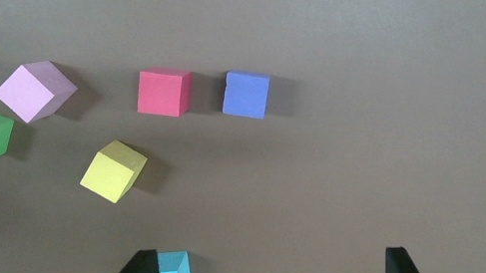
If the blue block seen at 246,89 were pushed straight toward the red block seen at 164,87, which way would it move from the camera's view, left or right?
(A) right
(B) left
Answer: B
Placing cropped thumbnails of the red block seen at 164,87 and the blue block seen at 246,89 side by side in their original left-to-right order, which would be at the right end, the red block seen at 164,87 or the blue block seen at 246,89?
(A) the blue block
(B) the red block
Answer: A
